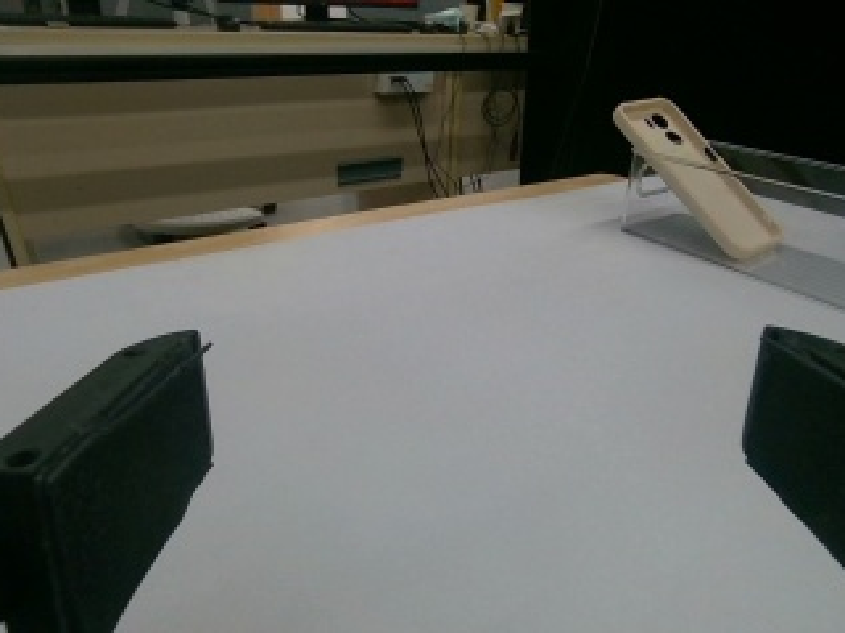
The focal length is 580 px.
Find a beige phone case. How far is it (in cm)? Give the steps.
Location: (650, 120)
Endpoints: (633, 101), (764, 253)
Span in pixels = √((764 - 633)² + (253 - 101)²) = 201 px
True span ≈ 17.5 cm
Distance = focal length · true span / span in pixels = 580 · 17.5 / 201 = 50.5 cm
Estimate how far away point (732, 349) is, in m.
0.332
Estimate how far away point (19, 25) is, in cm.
122.1
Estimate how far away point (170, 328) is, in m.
0.340
